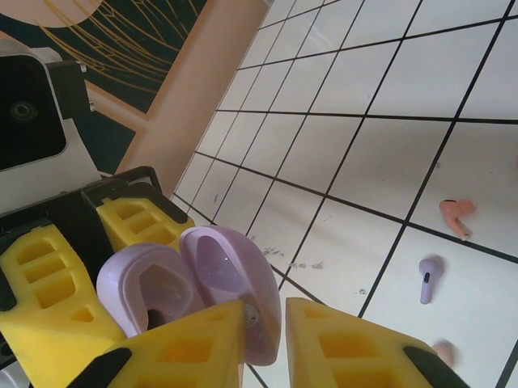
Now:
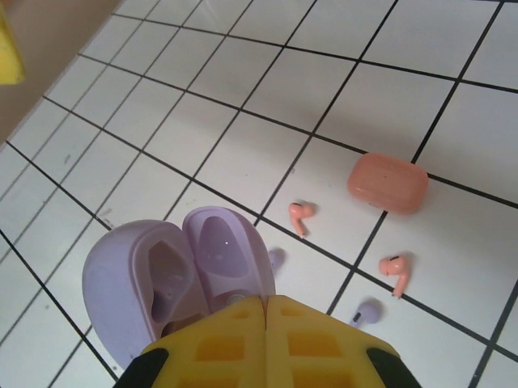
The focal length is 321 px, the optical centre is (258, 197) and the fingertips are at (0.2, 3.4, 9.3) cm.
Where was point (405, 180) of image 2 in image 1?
out of view
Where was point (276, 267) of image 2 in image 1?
[435, 278]
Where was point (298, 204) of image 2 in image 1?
[451, 201]
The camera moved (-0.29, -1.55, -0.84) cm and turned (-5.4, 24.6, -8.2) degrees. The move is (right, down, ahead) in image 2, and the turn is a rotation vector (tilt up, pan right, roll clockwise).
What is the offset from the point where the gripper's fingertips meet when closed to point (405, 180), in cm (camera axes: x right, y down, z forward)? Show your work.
Same point in image 1: out of view, so can't triangulate
Depth by eye ≈ 25.2 cm
Right of the camera = (x − centre x) × depth ÷ focal length = (405 − 258) × 25.2 ÷ 321 = 11.5 cm
Down from the camera = (y − centre y) × depth ÷ focal length = (180 − 197) × 25.2 ÷ 321 = -1.3 cm
Offset = (right, down, depth) − fingertips = (11.5, -1.3, 25.2) − (0.2, 3.4, 9.3) = (11.3, -4.7, 15.9) cm
Between the fingers? no
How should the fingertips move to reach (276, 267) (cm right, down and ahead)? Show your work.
Same point in image 1: (435, 278)
Lens distortion: small
Without the rotation = (435, 278) rotated by (5.4, -24.6, 8.2) degrees = (272, 251)
Disparity in y = 251 − 267 = -16 px
Pixels from centre = 251 − 197 = 54 px
Depth = (focal length × move down − pixels from centre × move ahead) ÷ disparity = (321 × (-1.55) − 54 × (-0.84)) ÷ (-16) = (-497.55 − (-45.36)) ÷ (-16) = -452.19 ÷ (-16) = 28.3 cm
Right of the camera = (x − centre x) × depth ÷ focal length = (276 − 258) × 28.3 ÷ 321 = 1.6 cm
Down from the camera = (y − centre y) × depth ÷ focal length = (267 − 197) × 28.3 ÷ 321 = 6.2 cm
Offset = (right, down, depth) − fingertips = (1.6, 6.2, 28.3) − (0.2, 3.4, 9.3) = (1.4, 2.8, 19.0) cm
Between the fingers? no
